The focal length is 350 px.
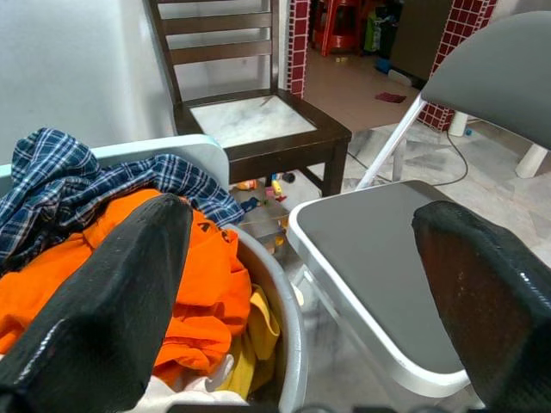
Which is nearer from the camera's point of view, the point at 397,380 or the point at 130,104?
the point at 397,380

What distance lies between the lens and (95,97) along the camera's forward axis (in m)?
1.007

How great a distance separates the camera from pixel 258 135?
0.867 metres

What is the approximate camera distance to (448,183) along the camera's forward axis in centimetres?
139.9

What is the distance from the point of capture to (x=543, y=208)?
1.288 metres

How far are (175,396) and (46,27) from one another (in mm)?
1021

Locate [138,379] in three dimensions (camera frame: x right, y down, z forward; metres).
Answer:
(-0.029, 0.037, 0.071)

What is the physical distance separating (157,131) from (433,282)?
116.0cm

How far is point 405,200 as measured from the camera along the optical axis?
0.715 meters

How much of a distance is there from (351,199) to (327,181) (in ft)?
0.768

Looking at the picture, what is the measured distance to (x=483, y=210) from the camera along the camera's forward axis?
1.278 meters

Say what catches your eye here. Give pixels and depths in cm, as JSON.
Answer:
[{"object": "laundry basket", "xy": [281, 318], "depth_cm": 31.1}]

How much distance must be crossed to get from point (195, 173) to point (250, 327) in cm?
17.8

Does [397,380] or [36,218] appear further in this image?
[397,380]

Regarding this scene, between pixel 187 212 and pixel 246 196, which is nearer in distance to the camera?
pixel 187 212

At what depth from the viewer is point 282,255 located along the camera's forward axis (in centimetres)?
111.2

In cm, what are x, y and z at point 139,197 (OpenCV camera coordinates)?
(-12.6, -0.5, 31.5)

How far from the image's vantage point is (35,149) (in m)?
0.318
